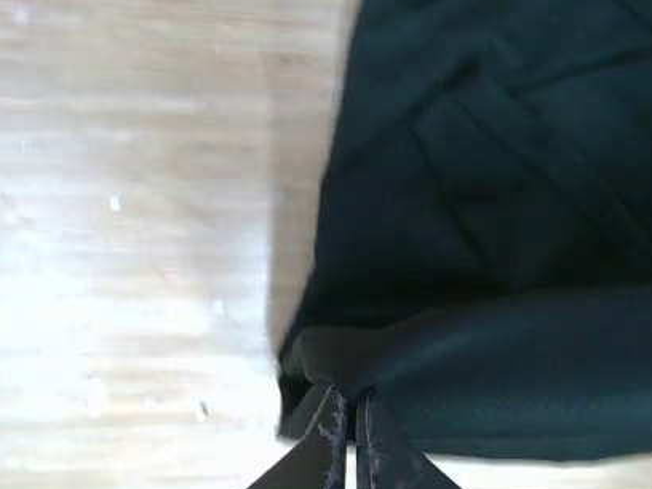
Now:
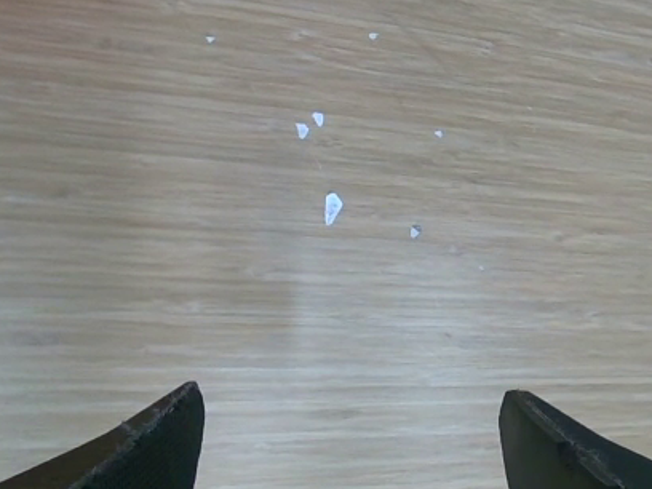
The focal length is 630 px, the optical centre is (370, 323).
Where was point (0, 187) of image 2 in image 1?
out of view
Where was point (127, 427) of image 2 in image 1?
on the gripper
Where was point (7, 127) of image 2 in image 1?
out of view
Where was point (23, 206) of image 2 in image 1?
out of view
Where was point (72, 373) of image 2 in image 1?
out of view
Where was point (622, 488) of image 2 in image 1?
on the gripper
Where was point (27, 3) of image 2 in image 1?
out of view
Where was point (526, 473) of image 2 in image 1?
on the gripper
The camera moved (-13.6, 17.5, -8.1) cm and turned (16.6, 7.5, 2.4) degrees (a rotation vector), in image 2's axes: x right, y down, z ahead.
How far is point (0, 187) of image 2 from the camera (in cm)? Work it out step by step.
Match in image 1: out of view, so can't triangulate
Depth ≈ 27.8 cm
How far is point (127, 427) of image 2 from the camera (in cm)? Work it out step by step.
Match in image 1: it moves with the camera, so can't triangulate
Depth ≈ 11.3 cm
